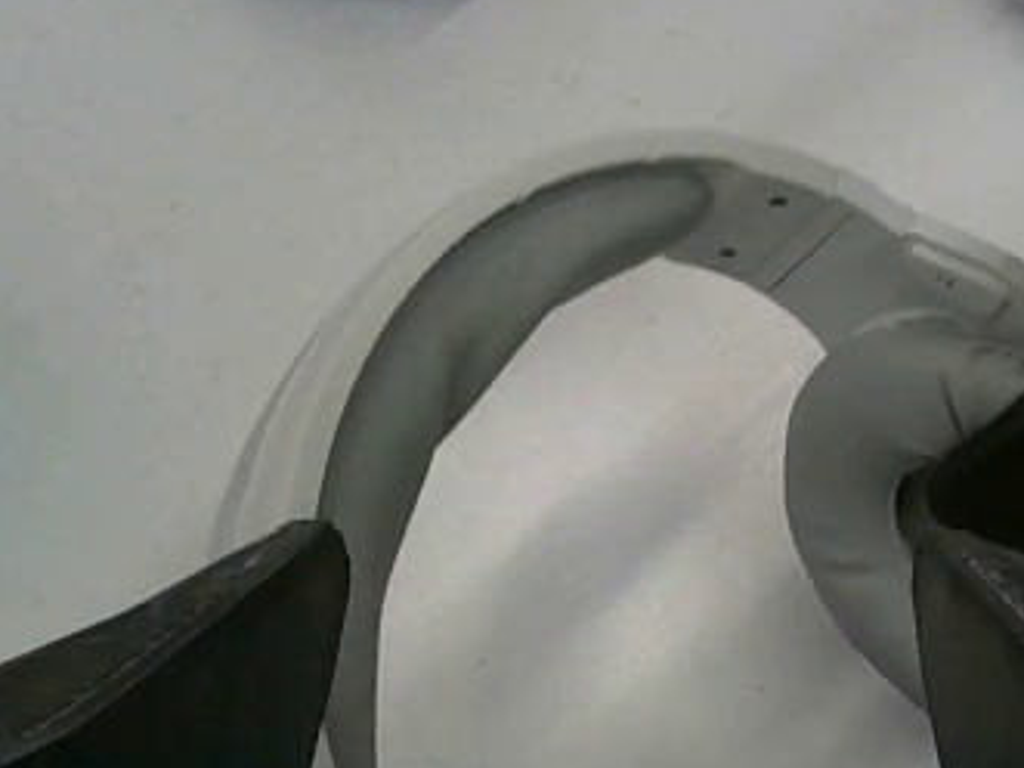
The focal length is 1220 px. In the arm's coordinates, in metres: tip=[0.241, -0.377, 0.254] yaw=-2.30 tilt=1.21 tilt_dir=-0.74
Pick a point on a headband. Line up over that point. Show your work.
Headband: at (425, 329)
Going straight down, the gripper lands at: (637, 716)
Error right in the picture ~ -0.034 m
Error up in the picture ~ 0.046 m
Picture right, in the arm's axes = (cos(yaw), sin(yaw)) = (cos(-2.30), sin(-2.30)) = (-0.666, -0.746)
Picture up, in the arm's axes = (-sin(yaw), cos(yaw)) = (0.746, -0.666)
Move = error right * picture right + error up * picture up = -0.034 * (-0.666, -0.746) + 0.046 * (0.746, -0.666) = (0.057, -0.005) m
Target = tip + move = (0.241, -0.377) + (0.057, -0.005) = (0.298, -0.382) m
Distance to move = sqrt(0.057**2 + (-0.005)**2) = 0.057 m
Lined up already (within 0.02 m)? 0.057 >= 0.02, so no
